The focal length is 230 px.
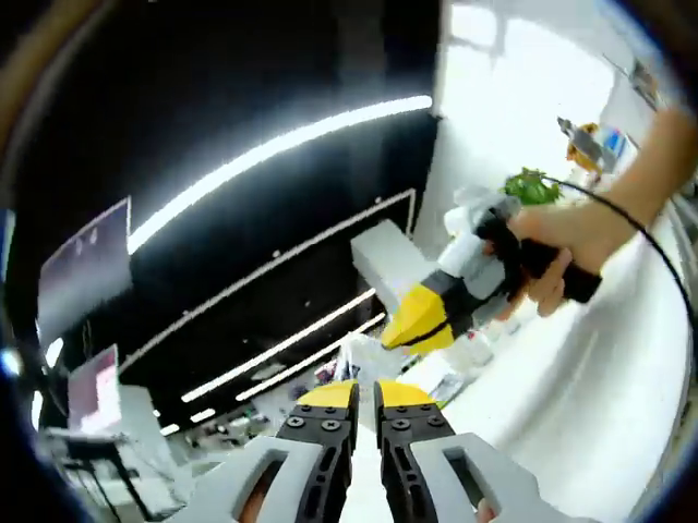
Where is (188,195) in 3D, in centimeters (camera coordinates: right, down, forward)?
(-135.7, -63.5, 136.9)

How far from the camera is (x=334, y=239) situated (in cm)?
331.9

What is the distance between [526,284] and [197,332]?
4.038 m

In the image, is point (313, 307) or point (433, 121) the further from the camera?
point (313, 307)

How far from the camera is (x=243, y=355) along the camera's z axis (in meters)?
4.200

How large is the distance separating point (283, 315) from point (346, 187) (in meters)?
2.522

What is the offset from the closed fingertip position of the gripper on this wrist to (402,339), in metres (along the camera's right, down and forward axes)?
(0.030, -0.009, 0.022)

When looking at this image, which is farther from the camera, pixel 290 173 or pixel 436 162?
pixel 436 162

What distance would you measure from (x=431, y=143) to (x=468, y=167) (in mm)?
745

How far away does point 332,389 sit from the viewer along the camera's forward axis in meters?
0.093

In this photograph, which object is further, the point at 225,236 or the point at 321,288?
the point at 321,288

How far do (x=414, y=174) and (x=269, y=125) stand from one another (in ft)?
7.494

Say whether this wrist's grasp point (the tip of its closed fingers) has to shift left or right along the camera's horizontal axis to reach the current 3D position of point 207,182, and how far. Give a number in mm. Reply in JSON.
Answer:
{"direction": "left", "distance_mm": 1192}

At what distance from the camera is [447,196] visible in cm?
308.0

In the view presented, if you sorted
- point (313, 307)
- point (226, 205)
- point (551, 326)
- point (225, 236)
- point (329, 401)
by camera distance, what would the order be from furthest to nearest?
1. point (313, 307)
2. point (225, 236)
3. point (226, 205)
4. point (551, 326)
5. point (329, 401)

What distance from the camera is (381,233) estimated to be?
3436 mm

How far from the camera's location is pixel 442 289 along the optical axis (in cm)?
14.5

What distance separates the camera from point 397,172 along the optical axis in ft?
9.949

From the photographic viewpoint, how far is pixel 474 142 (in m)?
2.125

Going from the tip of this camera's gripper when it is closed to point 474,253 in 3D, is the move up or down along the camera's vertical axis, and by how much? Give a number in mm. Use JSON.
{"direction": "up", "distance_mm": 66}

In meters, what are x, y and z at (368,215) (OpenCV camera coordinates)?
(0.108, -0.864, 3.208)

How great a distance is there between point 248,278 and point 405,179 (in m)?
2.618

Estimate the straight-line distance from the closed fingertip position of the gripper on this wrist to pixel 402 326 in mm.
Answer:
42

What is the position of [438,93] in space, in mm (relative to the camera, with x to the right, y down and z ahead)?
(962, -2246, 2057)

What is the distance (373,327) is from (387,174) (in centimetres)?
389.4

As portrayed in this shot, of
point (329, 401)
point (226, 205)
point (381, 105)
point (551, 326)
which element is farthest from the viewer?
point (226, 205)

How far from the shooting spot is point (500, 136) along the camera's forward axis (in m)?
1.805
